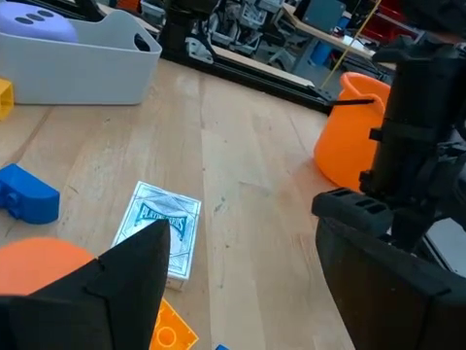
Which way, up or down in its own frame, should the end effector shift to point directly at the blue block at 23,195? Down.
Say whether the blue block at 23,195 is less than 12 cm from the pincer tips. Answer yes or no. No.
